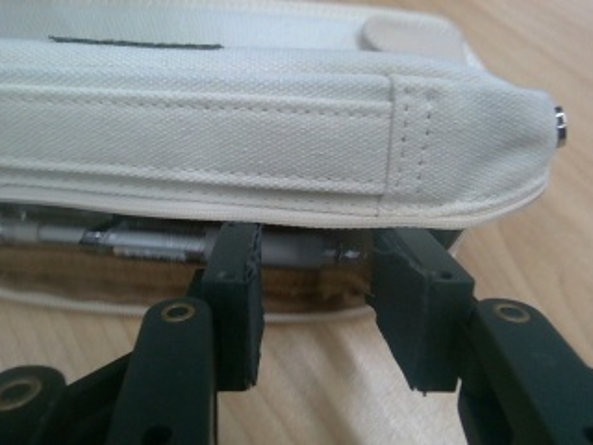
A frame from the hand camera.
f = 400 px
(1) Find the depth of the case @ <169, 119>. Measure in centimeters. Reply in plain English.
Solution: The case @ <169, 119> is at a depth of 7.5 cm.
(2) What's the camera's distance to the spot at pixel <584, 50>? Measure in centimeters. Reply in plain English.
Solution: The camera is separated from the spot at pixel <584, 50> by 21.5 cm.
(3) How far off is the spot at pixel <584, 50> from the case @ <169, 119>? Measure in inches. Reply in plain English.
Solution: Straight-line distance, the case @ <169, 119> to the spot at pixel <584, 50>: 9.2 in.
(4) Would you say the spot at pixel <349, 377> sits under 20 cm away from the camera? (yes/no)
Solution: Yes.
